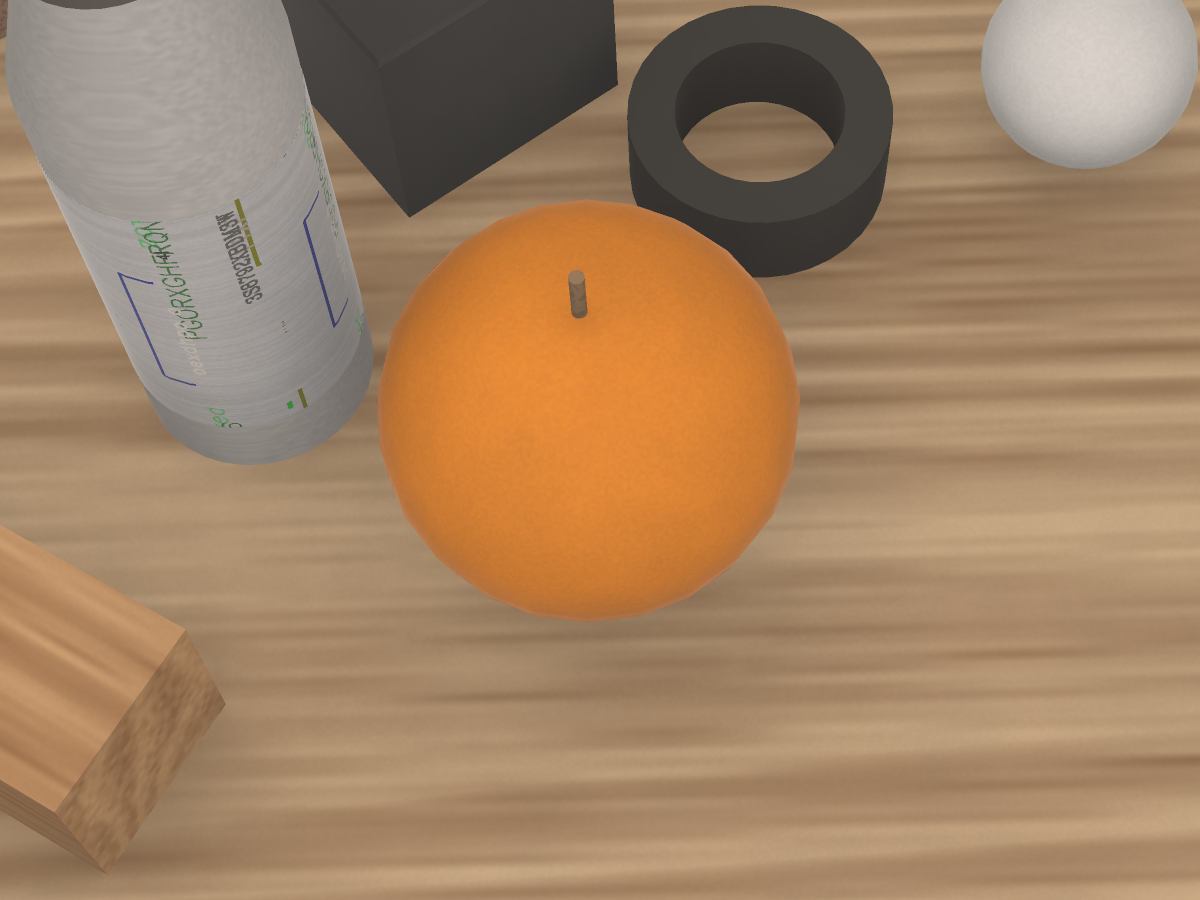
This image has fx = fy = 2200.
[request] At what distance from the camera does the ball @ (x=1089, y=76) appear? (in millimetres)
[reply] 394 millimetres
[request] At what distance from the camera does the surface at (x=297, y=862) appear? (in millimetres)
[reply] 368 millimetres
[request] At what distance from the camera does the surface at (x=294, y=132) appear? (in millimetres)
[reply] 336 millimetres
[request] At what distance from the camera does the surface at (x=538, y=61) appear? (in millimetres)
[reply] 413 millimetres
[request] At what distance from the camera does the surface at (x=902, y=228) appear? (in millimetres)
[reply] 421 millimetres
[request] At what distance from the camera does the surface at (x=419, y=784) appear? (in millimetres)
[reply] 374 millimetres
